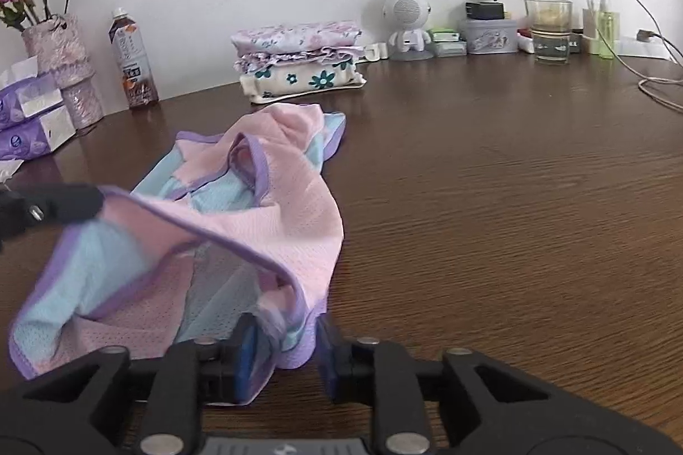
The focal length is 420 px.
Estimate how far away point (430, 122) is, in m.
0.407
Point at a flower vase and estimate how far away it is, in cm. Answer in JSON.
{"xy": [60, 52], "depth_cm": 68.5}
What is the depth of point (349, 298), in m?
0.214
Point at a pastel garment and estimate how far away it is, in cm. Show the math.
Pixel: (279, 82)
Edges: (242, 89), (355, 70)
Apparent size = √((355 − 242)² + (89 − 70)²) = 115 px
Real size ≈ 16.2 cm
Depth = focal length × real size / apparent size = 420 × 16.2 / 115 = 59.2 cm
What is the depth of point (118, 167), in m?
0.490
